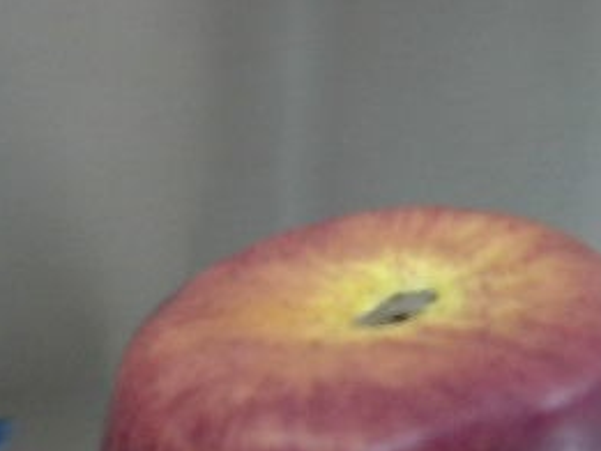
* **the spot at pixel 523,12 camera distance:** 0.22 m
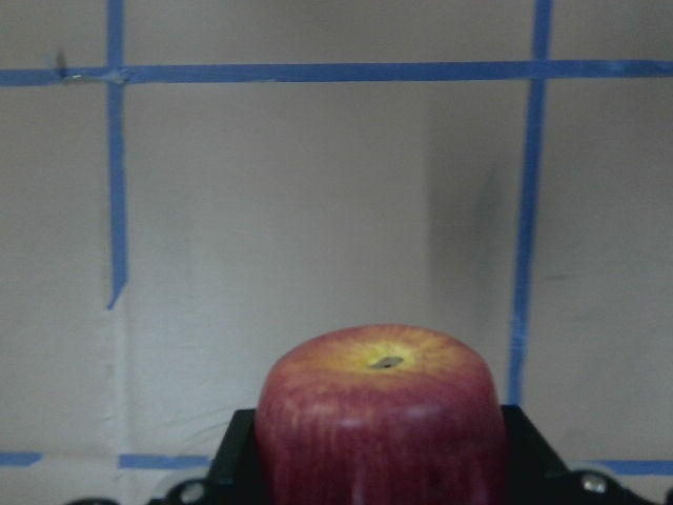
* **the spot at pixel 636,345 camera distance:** 0.29 m
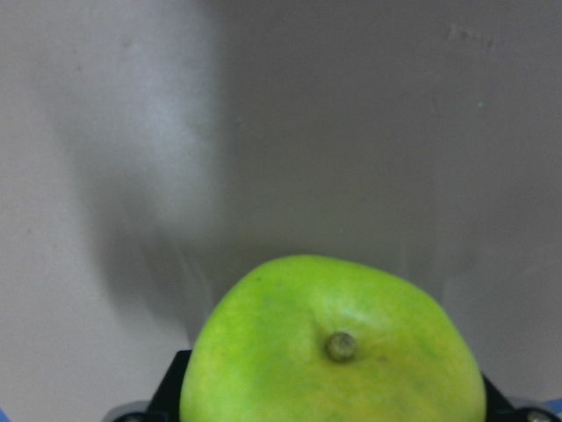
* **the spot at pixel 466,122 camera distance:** 0.12 m
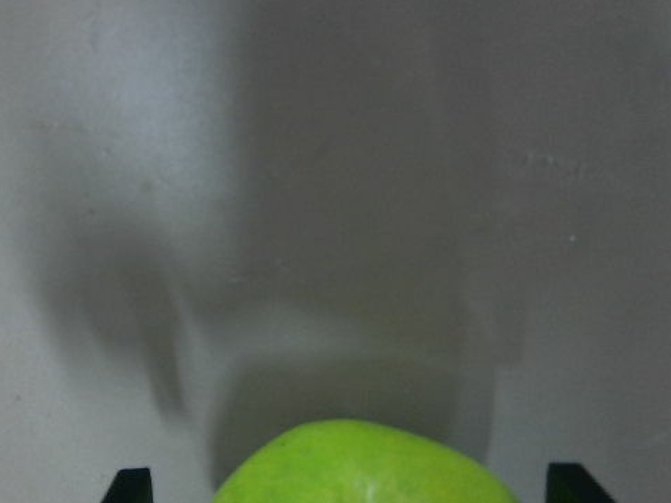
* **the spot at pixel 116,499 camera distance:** 0.13 m
